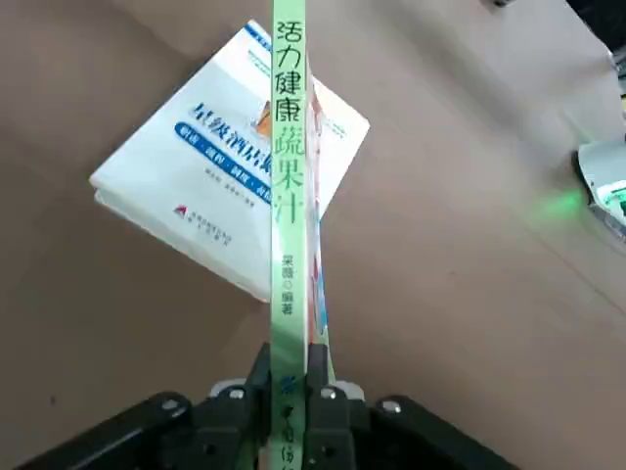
How far is pixel (x=495, y=30) from me, looking through this camera? No need to be exact.
It's about 32 inches away.

I'm checking: pixel (x=189, y=164) further than 5 inches from the camera? Return a boolean.
true

Pixel (x=155, y=222) vs pixel (x=596, y=285), which is nearer the lens?
Looks like pixel (x=155, y=222).

Distance of pixel (x=602, y=413) from the lens? No need to be exact.
Somewhere near 23 inches.

